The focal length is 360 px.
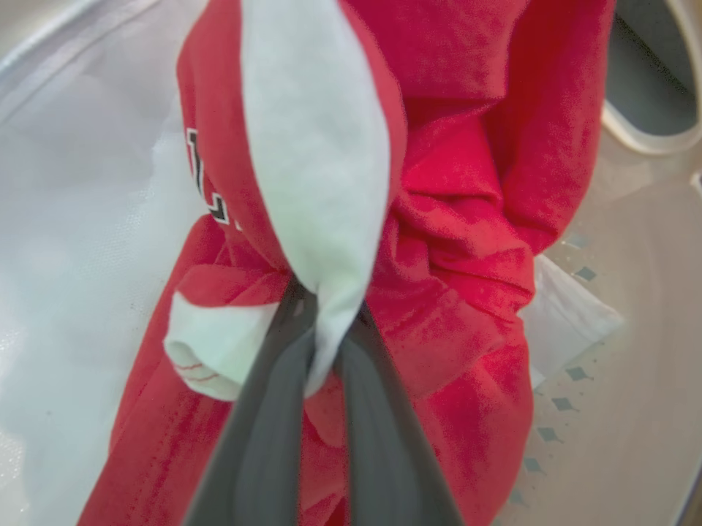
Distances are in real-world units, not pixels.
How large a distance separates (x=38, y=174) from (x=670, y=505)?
0.736 ft

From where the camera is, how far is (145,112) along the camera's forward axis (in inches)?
5.09

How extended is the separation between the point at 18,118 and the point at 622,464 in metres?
0.22

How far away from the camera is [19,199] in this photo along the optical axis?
109 millimetres

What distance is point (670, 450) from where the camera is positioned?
11.2cm

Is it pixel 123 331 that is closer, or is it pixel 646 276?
pixel 646 276

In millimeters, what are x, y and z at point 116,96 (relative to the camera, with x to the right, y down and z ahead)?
(-85, -61, 117)

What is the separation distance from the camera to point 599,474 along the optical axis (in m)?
0.12

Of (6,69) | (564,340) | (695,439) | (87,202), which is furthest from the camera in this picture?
(564,340)

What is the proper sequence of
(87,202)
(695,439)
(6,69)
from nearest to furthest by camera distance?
(6,69) < (695,439) < (87,202)

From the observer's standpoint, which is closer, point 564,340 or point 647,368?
point 647,368

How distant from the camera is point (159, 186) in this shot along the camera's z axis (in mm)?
152

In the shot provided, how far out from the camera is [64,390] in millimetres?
136

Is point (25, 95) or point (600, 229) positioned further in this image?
point (600, 229)

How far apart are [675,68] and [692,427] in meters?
0.27

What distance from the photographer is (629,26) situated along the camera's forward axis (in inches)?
9.93

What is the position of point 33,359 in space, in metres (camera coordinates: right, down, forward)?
(-0.131, 0.041, 0.131)

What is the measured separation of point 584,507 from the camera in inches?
4.68

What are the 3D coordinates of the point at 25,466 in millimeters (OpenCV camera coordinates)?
(-131, 84, 127)

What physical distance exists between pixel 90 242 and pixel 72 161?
0.04 metres

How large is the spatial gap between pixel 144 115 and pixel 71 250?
63 mm

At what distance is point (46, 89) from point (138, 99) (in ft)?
0.10

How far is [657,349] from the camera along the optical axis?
0.12 m
